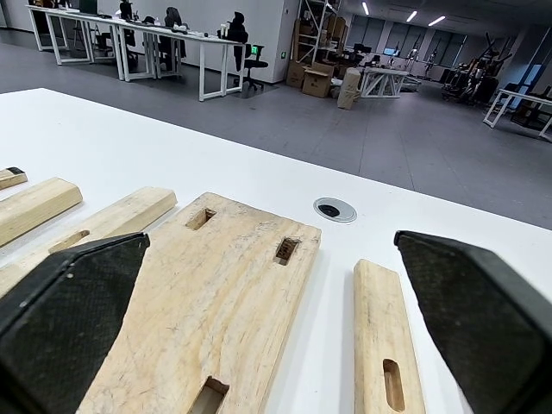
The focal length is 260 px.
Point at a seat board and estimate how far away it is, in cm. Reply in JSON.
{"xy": [216, 284], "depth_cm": 19.5}
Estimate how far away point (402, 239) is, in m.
0.09
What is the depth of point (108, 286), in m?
0.07
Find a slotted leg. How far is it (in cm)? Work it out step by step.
Position in the image: (383, 346)
Opposite edges: (354, 336), (411, 336)
Apparent size = 411 - 354 = 57 px
Actual size: about 4.1 cm
Depth = focal length * actual size / apparent size = 260 * 4.1 / 57 = 18.7 cm
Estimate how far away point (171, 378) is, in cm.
14.0
